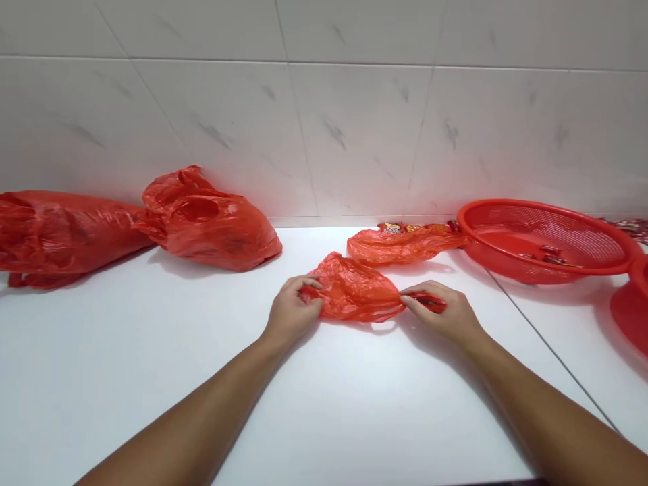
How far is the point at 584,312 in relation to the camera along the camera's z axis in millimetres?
321

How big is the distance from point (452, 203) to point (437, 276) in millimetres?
300

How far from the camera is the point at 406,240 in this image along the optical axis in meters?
0.532

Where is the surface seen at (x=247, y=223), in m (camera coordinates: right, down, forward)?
(-0.151, -0.054, 0.477)

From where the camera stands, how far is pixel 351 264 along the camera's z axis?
459 millimetres

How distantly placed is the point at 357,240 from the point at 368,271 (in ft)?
0.516

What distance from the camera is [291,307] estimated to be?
339 mm

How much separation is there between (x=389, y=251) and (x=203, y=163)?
512 millimetres

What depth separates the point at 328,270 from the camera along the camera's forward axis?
452 millimetres

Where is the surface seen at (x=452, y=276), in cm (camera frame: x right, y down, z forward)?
(29.0, 10.3, 43.7)

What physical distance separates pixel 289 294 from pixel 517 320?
417 millimetres

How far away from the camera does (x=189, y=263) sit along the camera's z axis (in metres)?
0.584

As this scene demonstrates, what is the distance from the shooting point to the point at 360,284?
0.427 metres

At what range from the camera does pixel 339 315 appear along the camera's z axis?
37.3 centimetres

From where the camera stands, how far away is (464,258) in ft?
1.568

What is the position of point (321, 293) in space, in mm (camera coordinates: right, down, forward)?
(-3, 129, 422)

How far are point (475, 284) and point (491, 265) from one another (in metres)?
0.091
